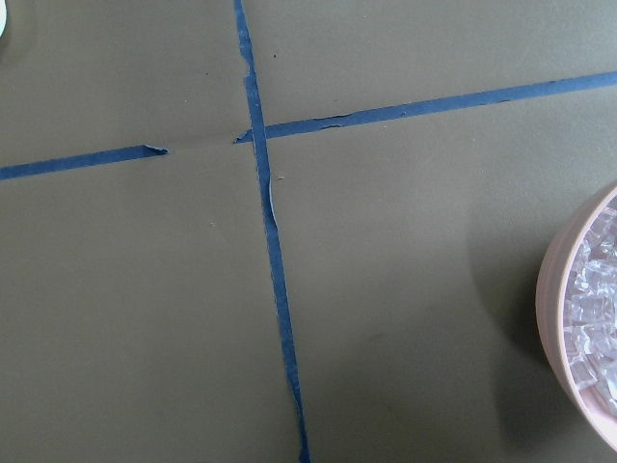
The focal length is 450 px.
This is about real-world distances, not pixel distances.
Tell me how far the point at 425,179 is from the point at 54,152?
295mm

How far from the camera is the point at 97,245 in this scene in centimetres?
35.6

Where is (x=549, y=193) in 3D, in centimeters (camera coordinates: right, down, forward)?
(18.5, -2.8, 34.4)

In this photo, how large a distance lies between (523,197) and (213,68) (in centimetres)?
26.2

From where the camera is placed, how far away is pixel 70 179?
1.166 feet

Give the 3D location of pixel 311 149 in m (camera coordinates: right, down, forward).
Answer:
(0.002, -0.063, 0.350)

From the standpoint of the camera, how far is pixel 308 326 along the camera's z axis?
1.157 feet

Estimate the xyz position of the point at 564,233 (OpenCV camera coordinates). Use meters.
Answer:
(0.155, 0.002, 0.271)

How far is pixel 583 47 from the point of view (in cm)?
34.1

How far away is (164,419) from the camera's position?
1.173ft

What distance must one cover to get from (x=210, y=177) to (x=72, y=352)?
180mm

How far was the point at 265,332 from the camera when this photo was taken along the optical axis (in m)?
0.354

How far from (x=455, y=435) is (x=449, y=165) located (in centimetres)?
21.1

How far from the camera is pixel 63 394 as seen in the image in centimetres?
35.9

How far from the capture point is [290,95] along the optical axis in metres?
0.349

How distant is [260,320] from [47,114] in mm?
237

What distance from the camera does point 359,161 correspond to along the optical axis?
0.349 metres

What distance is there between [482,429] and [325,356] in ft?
0.443
